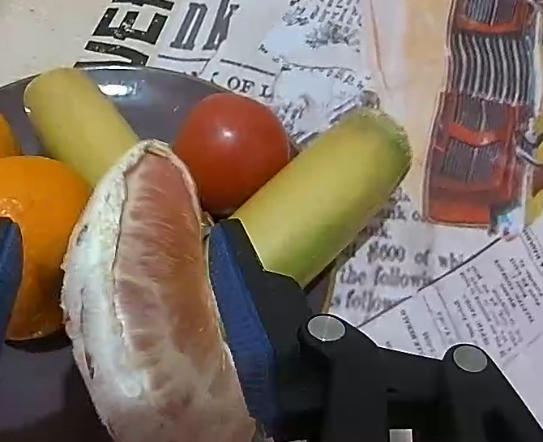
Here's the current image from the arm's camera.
Assess if the surface at <175, 424> is at a larger distance from the camera than the surface at <418, 96>. (Y/N)
N
Depth-wise, the surface at <116, 62> or the surface at <520, 263>: which comes first?
surface at <520, 263>
the camera and the surface at <464, 284> more than 30 centimeters apart? (Y/N)
N
